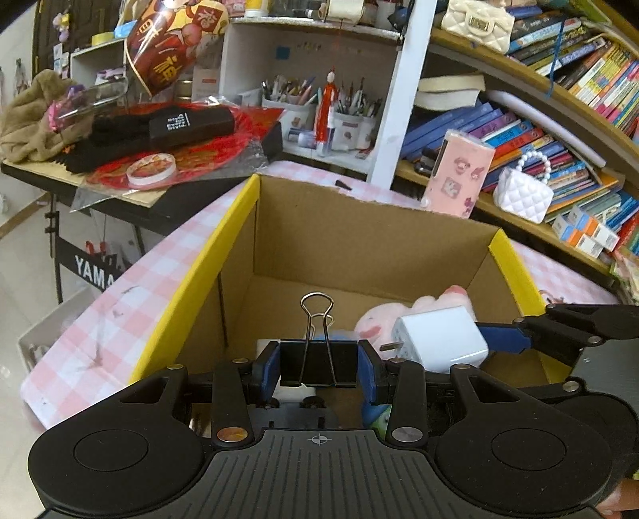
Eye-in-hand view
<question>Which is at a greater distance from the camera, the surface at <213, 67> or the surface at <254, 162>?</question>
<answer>surface at <213, 67></answer>
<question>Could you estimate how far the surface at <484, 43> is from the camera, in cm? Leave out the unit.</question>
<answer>32.6</answer>
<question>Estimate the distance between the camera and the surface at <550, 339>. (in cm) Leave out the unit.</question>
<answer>12.8</answer>
